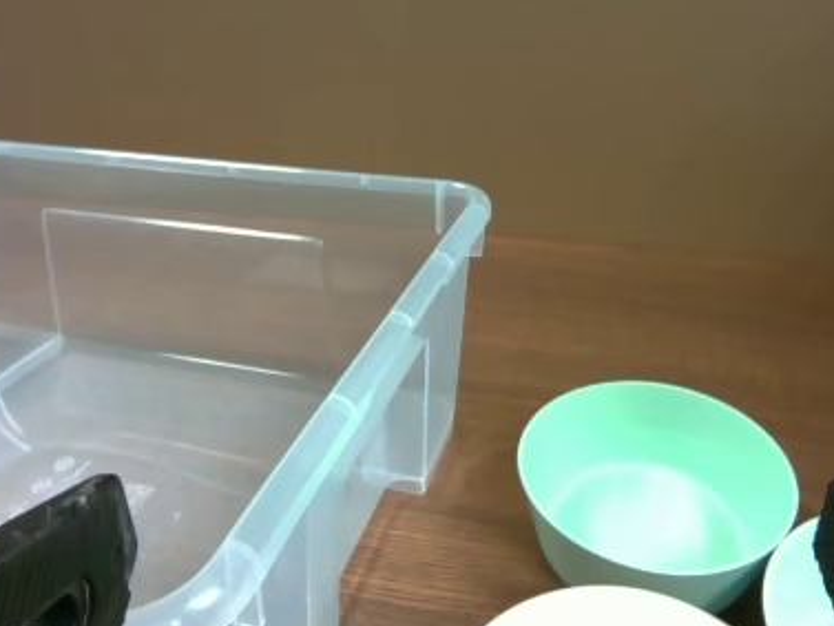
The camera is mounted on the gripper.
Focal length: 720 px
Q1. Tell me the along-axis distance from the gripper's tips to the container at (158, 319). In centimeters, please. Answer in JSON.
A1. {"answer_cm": 31.8}

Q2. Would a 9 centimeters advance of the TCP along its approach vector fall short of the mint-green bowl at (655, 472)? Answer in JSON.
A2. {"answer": true}

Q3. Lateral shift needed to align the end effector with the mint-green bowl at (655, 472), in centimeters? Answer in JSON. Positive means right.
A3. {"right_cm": 8.1}

